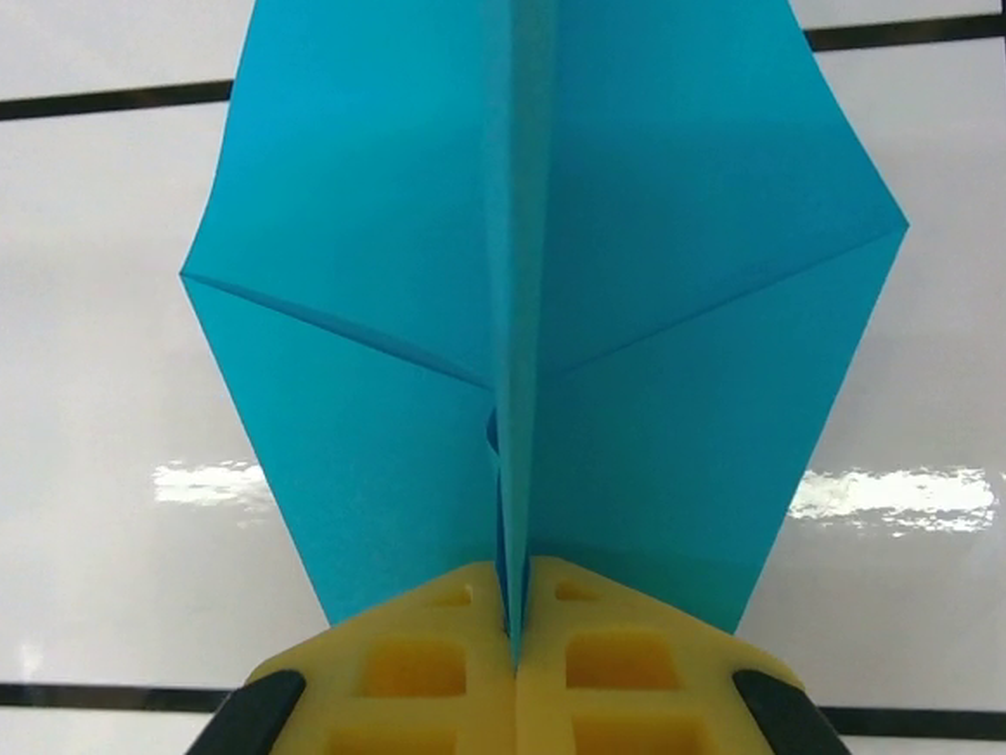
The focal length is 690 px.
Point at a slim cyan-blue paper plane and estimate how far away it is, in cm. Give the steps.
Pixel: (548, 184)
Opposite edges: (186, 283), (882, 283)
Size in pixels = 882 - 186 = 696 px
True size ≈ 10.0 cm
Depth = focal length · true size / size in pixels = 690 · 10.0 / 696 = 9.9 cm
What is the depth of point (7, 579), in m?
0.114
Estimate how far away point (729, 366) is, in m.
0.092
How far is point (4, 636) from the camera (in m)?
0.113
